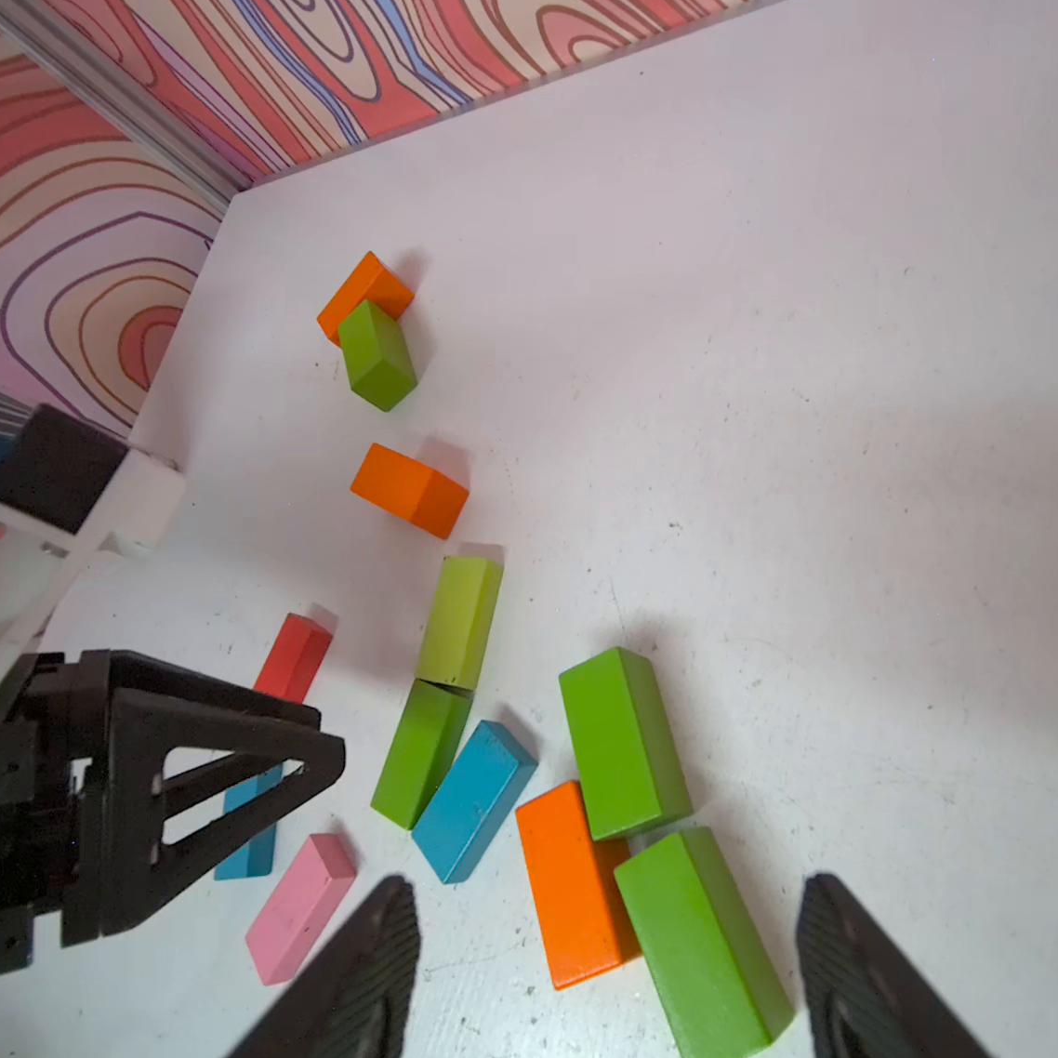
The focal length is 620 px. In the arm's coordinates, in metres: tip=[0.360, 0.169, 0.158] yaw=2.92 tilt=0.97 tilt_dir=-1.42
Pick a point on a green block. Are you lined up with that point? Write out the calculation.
Green block: at (721, 993)
Spot straight below the gripper: (817, 876)
Error right in the picture ≈ -0.027 m
Error up in the picture ≈ -0.030 m
Picture right, in the arm's axes = (cos(yaw), sin(yaw)) = (cos(2.92), sin(2.92)) = (-0.976, 0.220)
Picture up, in the arm's axes = (-sin(yaw), cos(yaw)) = (-0.220, -0.976)
Move = error right × picture right + error up × picture up = -0.027 × (-0.976, 0.220) + (-0.030) × (-0.220, -0.976) = (0.033, 0.023) m
Goal = tip + move = (0.360, 0.169) + (0.033, 0.023) = (0.393, 0.192) m
Length of the move = √(0.033² + 0.023²) = 0.040 m
Lined up (within 0.02 m)? 0.040 ≥ 0.02, so no
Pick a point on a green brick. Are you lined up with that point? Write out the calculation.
Green brick: at (436, 710)
Spot straight below the gripper: (817, 876)
Error right in the picture ≈ -0.168 m
Error up in the picture ≈ 0.064 m
Picture right, in the arm's axes = (cos(yaw), sin(yaw)) = (cos(2.92), sin(2.92)) = (-0.976, 0.220)
Picture up, in the arm's axes = (-sin(yaw), cos(yaw)) = (-0.220, -0.976)
Move = error right × picture right + error up × picture up = -0.168 × (-0.976, 0.220) + 0.064 × (-0.220, -0.976) = (0.150, -0.099) m
Goal = tip + move = (0.360, 0.169) + (0.150, -0.099) = (0.510, 0.070) m
Length of the move = √(0.150² + (-0.099)²) = 0.180 m
Lined up (within 0.02 m)? 0.180 ≥ 0.02, so no
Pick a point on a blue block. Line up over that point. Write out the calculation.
Blue block: at (486, 780)
Spot straight below the gripper: (817, 876)
Error right in the picture ≈ -0.136 m
Error up in the picture ≈ 0.033 m
Picture right, in the arm's axes = (cos(yaw), sin(yaw)) = (cos(2.92), sin(2.92)) = (-0.976, 0.220)
Picture up, in the arm's axes = (-sin(yaw), cos(yaw)) = (-0.220, -0.976)
Move = error right × picture right + error up × picture up = -0.136 × (-0.976, 0.220) + 0.033 × (-0.220, -0.976) = (0.125, -0.062) m
Goal = tip + move = (0.360, 0.169) + (0.125, -0.062) = (0.485, 0.107) m
Length of the move = √(0.125² + (-0.062)²) = 0.140 m
Lined up before moving (within 0.02 m)? 0.140 ≥ 0.02, so no
